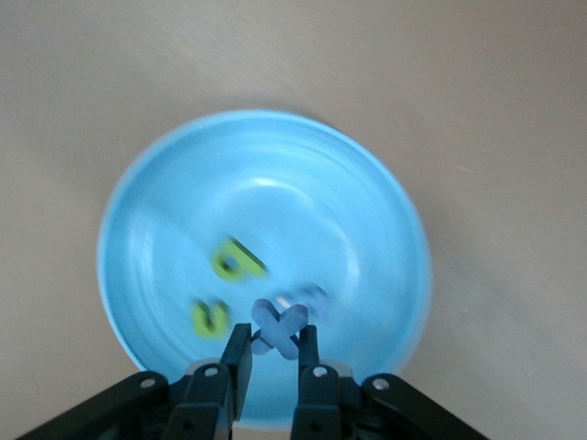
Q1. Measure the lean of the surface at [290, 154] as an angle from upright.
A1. 69°.

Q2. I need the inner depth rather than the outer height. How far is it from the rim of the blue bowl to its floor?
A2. 20 mm.

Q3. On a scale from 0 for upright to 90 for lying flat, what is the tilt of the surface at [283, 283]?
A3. 89°.

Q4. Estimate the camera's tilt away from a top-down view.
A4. 11°.

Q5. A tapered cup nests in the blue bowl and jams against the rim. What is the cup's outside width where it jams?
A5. 189 mm.

